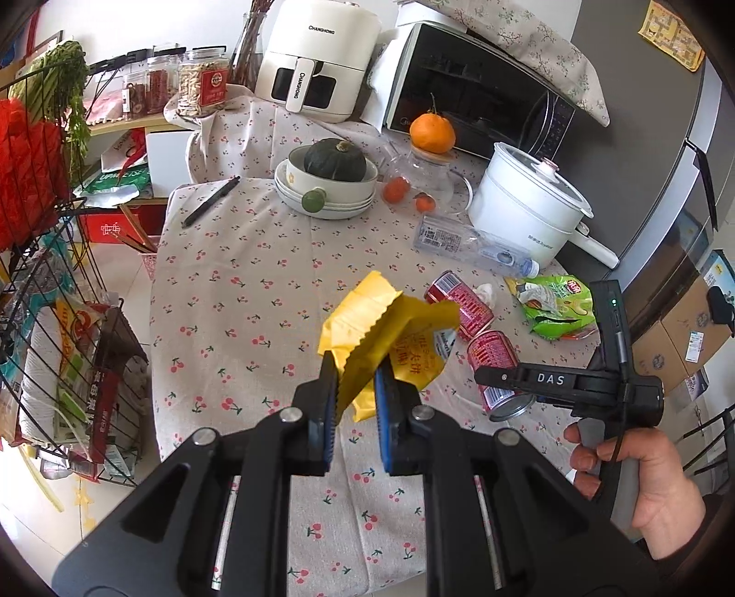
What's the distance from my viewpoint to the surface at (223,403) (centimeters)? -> The depth is 21 cm.
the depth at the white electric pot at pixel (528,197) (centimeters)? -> The camera is 40 cm from the white electric pot at pixel (528,197).
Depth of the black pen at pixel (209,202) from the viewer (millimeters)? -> Close to 385 mm.
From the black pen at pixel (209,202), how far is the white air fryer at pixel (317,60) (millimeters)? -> It comes to 362 mm.
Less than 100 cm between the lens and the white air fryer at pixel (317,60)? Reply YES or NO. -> YES.
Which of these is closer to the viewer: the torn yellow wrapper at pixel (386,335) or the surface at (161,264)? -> The torn yellow wrapper at pixel (386,335) is closest.
